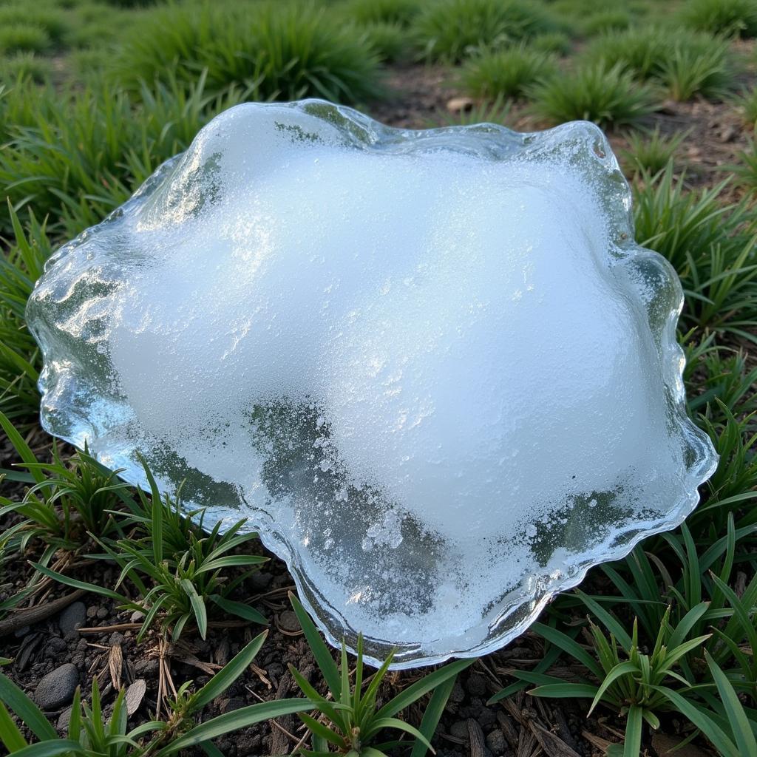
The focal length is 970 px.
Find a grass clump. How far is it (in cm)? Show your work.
Position in the image: (668, 58)
Edge pixels: (591, 43), (733, 72)
Size in pixels = √((733 - 591)² + (72 - 43)²) = 145 px
Real size ≈ 19.8 cm
Depth = focal length · real size / size in pixels = 970 · 19.8 / 145 = 132.5 cm
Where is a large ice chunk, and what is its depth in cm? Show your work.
Position in the image: (383, 365)
Edge pixels: (55, 259), (712, 466)
Size in pixels = √((712 - 55)² + (466 - 259)²) = 689 px
Real size ≈ 45.4 cm
Depth = focal length · real size / size in pixels = 970 · 45.4 / 689 = 63.9 cm
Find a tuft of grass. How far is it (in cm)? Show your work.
Position in the image: (171, 570)
Edge pixels: (35, 563), (242, 581)
Size in pixels = √((242 - 35)² + (581 - 563)²) = 208 px
Real size ≈ 13.6 cm
Depth = focal length · real size / size in pixels = 970 · 13.6 / 208 = 63.4 cm
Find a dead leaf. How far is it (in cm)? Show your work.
Position in the image: (116, 665)
Edge pixels: (115, 644), (116, 690)
Size in pixels = √((116 - 115)² + (690 - 644)²) = 46 px
Real size ≈ 3.0 cm
Depth = focal length · real size / size in pixels = 970 · 3.0 / 46 = 63.3 cm
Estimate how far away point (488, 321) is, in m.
0.609
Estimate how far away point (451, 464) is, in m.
0.587
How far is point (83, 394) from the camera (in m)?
0.683
